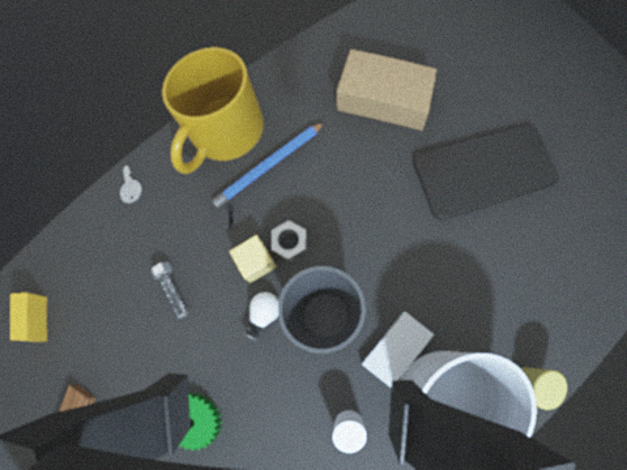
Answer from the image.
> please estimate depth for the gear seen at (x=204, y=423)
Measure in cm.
approx. 36.1cm
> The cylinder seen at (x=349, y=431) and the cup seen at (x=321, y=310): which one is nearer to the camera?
the cylinder
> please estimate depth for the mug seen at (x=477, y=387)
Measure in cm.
approx. 36.6cm
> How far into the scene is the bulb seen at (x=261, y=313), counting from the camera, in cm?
approx. 37.6cm
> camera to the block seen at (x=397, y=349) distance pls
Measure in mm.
approx. 368mm
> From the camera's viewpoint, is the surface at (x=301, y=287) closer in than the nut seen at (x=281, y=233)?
yes
